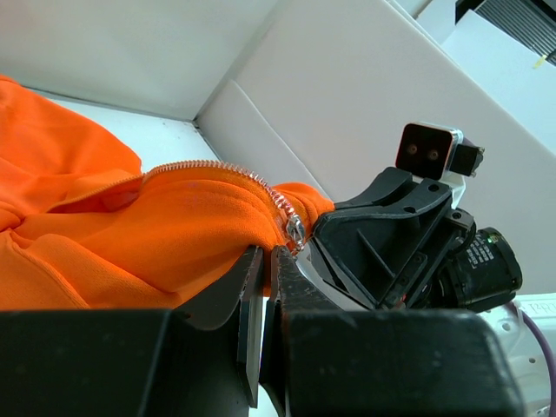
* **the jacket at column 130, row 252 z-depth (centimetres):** 14.0
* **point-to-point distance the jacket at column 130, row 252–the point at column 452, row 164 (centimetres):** 24.8
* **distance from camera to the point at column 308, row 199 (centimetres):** 18.6
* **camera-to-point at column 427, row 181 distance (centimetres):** 24.8
